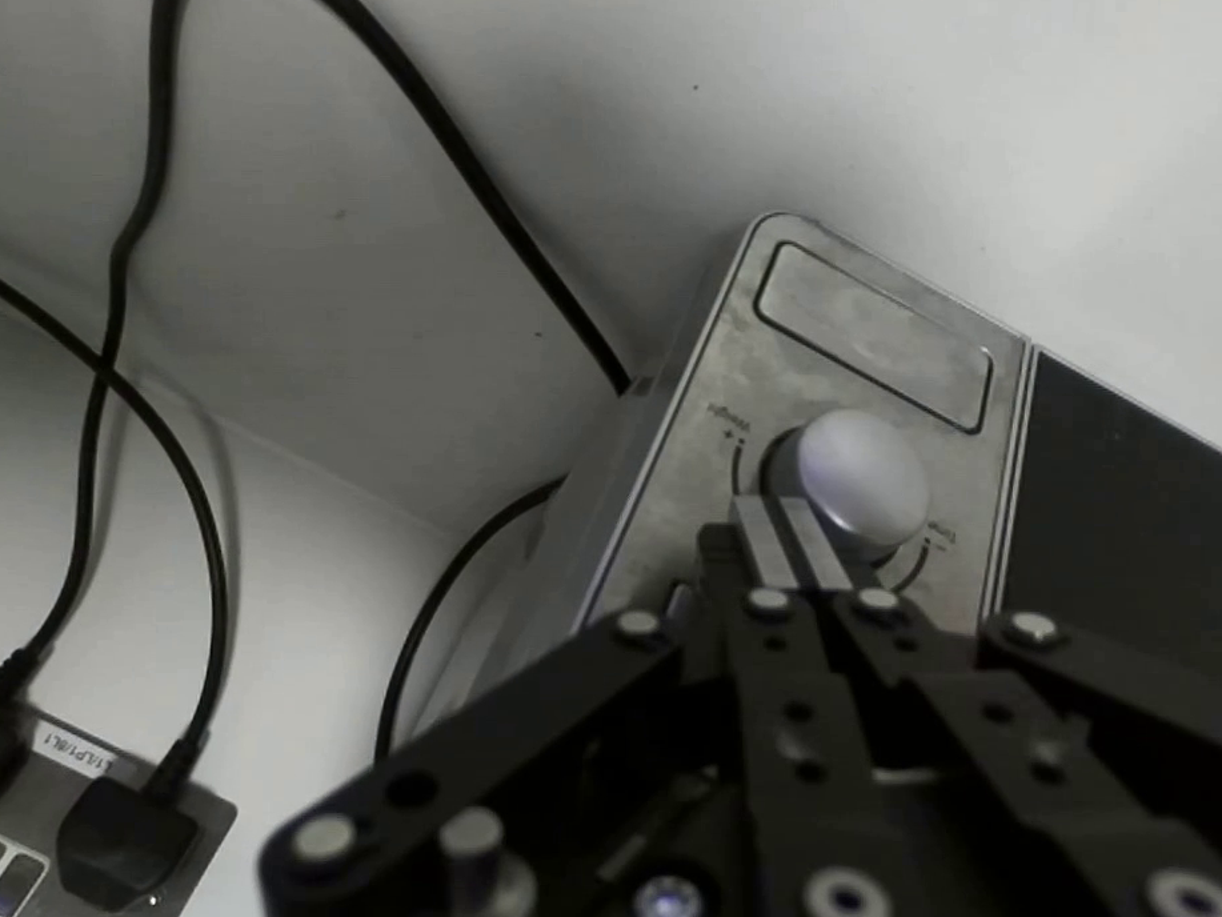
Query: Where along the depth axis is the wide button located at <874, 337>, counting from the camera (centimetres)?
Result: Roughly 21.4 centimetres.
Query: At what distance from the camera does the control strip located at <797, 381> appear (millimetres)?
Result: 200 millimetres.
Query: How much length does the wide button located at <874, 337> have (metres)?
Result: It measures roughly 0.060 metres.
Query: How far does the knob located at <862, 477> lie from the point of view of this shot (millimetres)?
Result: 179 millimetres from the camera.
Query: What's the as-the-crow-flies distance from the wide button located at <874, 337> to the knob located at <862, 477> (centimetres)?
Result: It comes to 4.9 centimetres.
